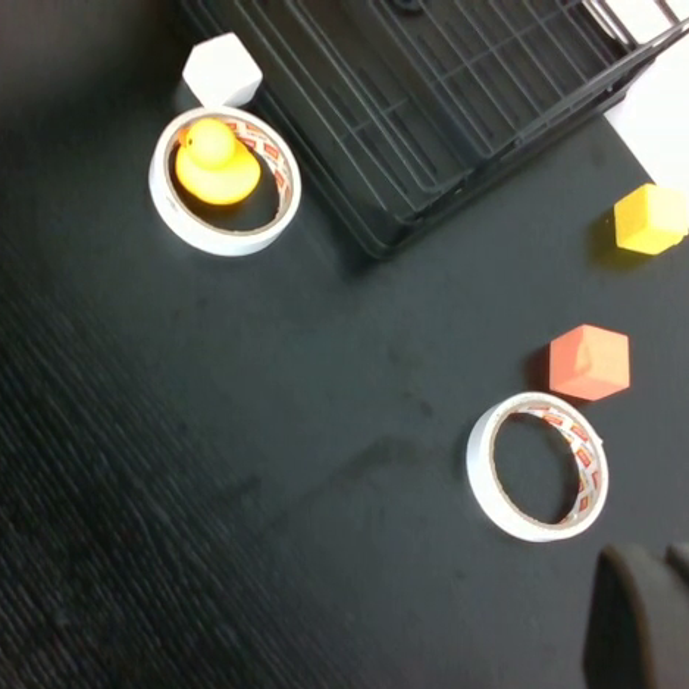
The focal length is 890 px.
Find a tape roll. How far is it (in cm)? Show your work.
Position in the image: (538, 466)
Edges: (519, 394), (555, 539)
Apparent span = sqrt((555 - 519)^2 + (539 - 394)^2) = 149 px
Real span ≈ 9.2 cm
Distance = focal length * real span / apparent span = 890 * 9.2 / 149 = 55.0 cm
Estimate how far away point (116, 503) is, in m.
0.47
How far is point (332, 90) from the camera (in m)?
0.59
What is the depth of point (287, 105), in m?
0.57
